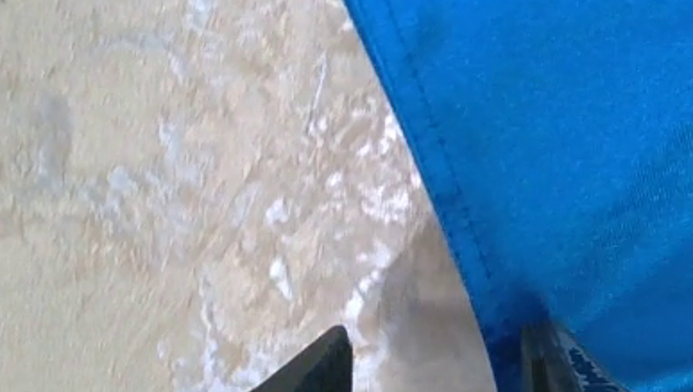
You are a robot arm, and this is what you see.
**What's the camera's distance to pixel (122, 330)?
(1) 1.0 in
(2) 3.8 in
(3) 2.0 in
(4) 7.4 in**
(4) 7.4 in

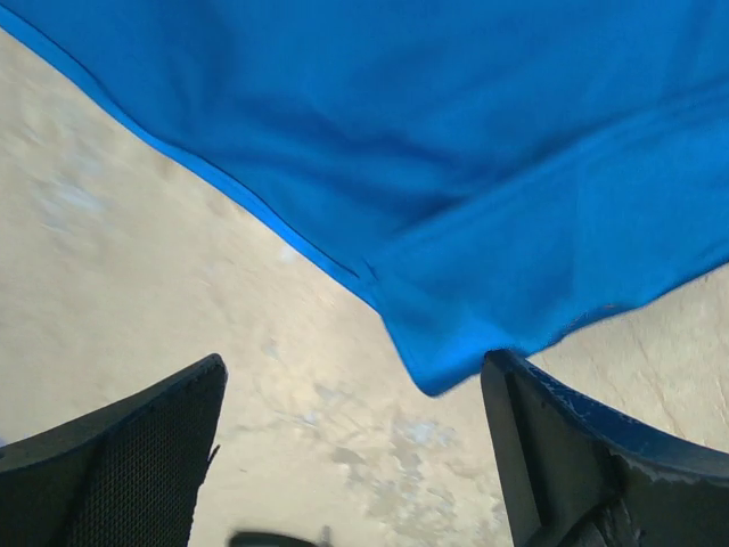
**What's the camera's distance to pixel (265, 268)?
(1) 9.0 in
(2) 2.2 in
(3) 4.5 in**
(1) 9.0 in

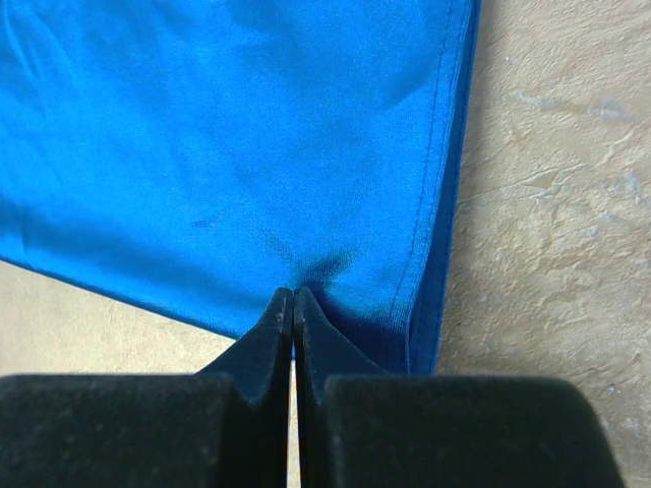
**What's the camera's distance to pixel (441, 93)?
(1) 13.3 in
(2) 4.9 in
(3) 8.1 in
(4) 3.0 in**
(2) 4.9 in

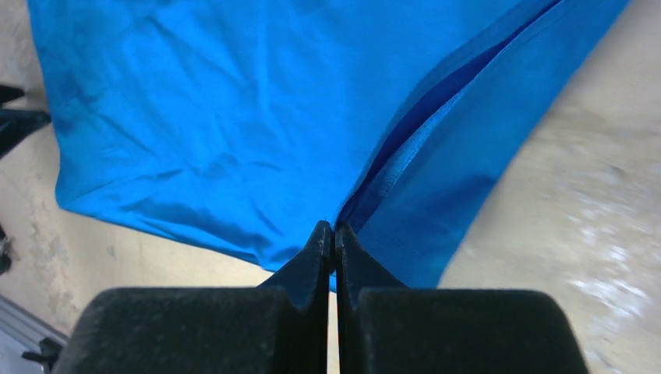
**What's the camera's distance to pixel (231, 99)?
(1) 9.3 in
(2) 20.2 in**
(1) 9.3 in

